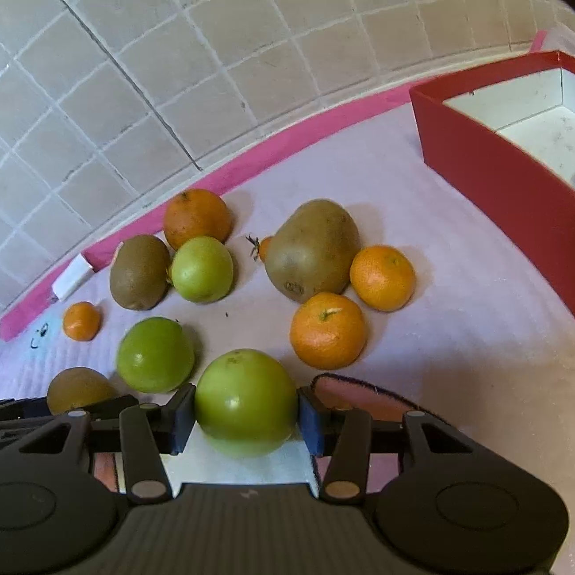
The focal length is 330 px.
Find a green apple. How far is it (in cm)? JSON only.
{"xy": [246, 400], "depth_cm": 12.3}
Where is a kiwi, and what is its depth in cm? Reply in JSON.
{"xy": [312, 250], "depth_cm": 17.9}
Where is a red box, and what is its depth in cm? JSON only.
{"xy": [511, 186], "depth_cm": 12.7}
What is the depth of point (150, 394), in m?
0.228
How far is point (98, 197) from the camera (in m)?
0.337
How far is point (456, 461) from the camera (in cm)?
5.8
